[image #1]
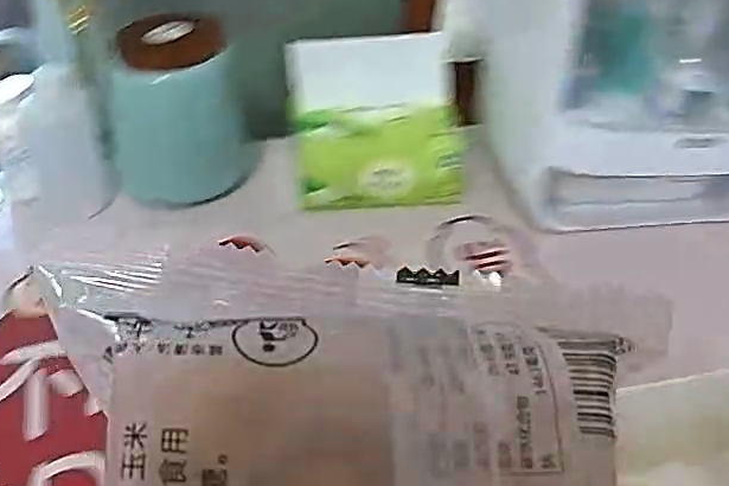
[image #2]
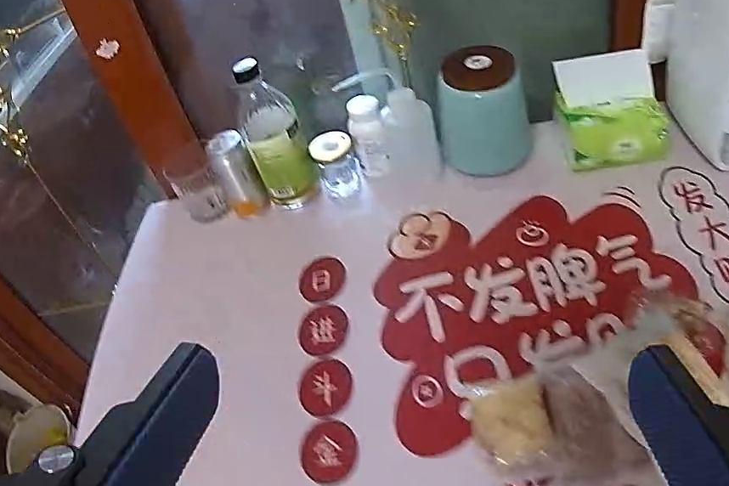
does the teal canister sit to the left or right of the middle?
right

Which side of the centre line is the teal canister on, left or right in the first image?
left

